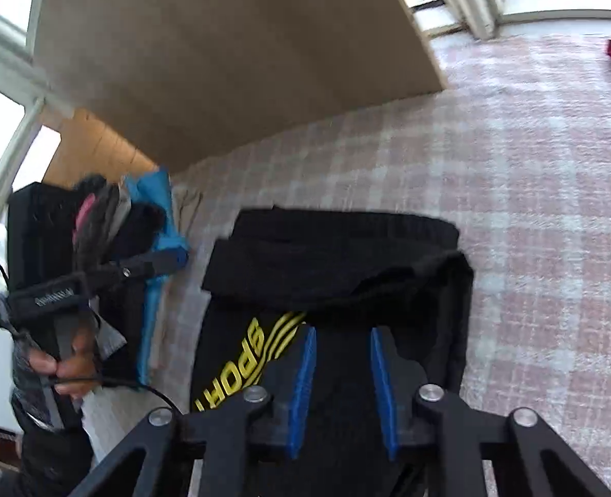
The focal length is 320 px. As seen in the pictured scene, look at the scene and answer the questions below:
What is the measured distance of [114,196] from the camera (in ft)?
1.10

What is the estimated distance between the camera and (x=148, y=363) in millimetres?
352

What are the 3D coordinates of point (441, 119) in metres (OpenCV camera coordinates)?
(0.113, -0.110, 0.235)

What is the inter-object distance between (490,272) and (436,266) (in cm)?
3.7

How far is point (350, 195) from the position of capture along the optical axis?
0.876ft

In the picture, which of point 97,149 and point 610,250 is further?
point 97,149

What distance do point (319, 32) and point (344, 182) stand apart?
0.441 feet

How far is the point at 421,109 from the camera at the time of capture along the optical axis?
0.25 m

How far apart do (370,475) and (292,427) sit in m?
0.14

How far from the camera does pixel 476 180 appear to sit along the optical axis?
197 mm

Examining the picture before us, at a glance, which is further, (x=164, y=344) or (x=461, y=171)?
(x=164, y=344)

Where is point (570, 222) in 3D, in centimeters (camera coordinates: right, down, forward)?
(16.2, -1.7, 14.3)

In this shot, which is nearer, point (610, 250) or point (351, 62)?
point (610, 250)

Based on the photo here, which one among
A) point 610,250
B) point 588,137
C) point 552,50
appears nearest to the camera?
point 610,250

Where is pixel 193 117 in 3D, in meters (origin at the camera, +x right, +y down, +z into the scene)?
(-0.153, -0.172, 0.376)

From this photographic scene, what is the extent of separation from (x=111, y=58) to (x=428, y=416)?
466mm

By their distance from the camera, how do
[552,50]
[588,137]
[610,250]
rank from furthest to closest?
[552,50], [588,137], [610,250]

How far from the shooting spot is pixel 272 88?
29.0 centimetres

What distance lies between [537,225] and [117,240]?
1.366 feet

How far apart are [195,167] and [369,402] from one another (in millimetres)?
466

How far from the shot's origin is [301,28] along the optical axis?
21.1cm

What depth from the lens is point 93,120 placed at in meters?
0.51

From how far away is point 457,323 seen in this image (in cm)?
16.6
